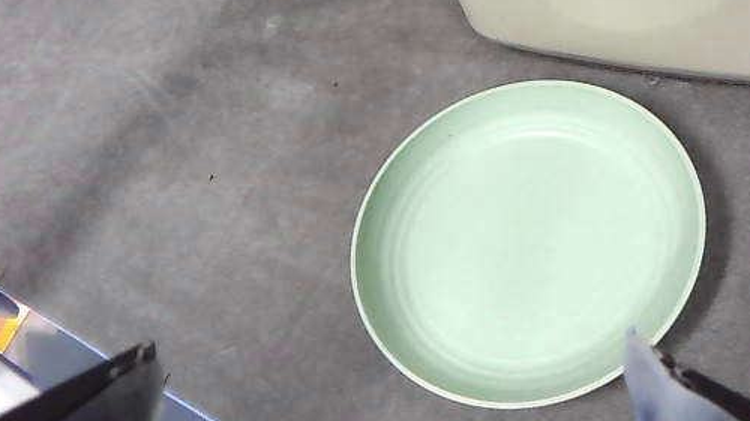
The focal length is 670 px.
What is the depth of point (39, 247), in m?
0.56
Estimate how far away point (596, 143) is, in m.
0.40
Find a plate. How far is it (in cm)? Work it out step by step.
Position in the image: (530, 243)
Edges: (351, 244), (704, 244)
Size in the image = 704 - 351 = 353 px
Real size ≈ 19.4 cm
Distance from the camera = focal length * real size / size in the image = 670 * 19.4 / 353 = 36.8 cm
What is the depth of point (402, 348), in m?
0.38
